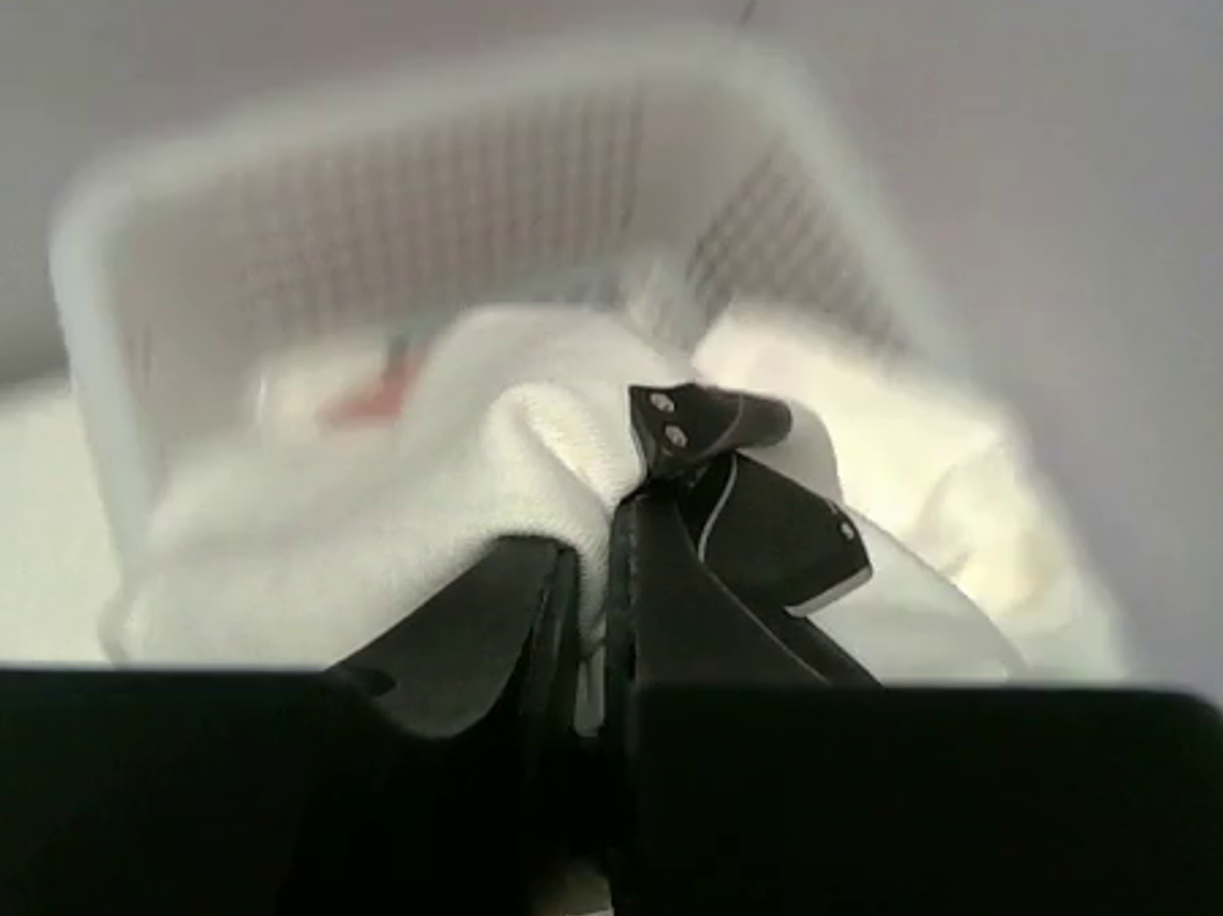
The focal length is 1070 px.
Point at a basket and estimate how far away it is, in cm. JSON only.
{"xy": [656, 178], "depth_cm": 45.1}
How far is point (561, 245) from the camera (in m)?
0.451
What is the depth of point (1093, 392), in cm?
32.3
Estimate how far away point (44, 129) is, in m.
0.321
